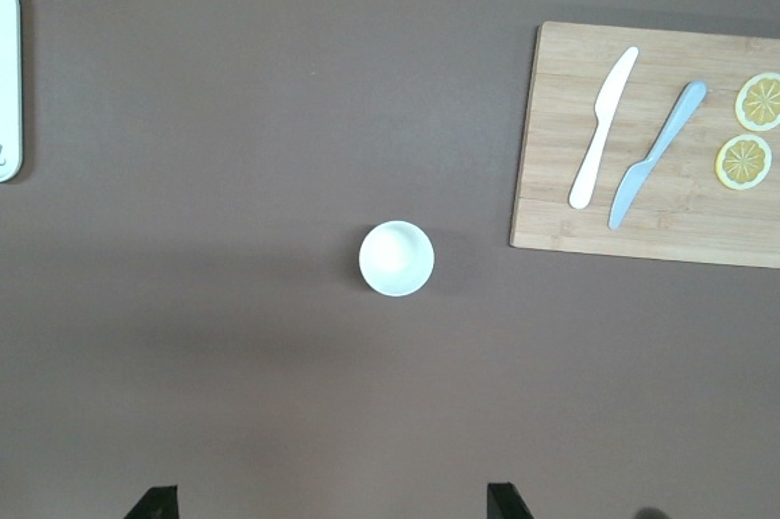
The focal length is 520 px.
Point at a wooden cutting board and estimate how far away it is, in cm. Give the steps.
Pixel: (683, 216)
Opposite edges: (652, 258), (670, 31)
Span in pixels = √((670 - 652)² + (258 - 31)²) = 228 px
True span ≈ 24.2 cm
Depth = focal length · true span / span in pixels = 520 · 24.2 / 228 = 55.2 cm
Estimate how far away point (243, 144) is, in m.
0.587
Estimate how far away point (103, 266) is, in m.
0.617
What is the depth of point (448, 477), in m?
0.668
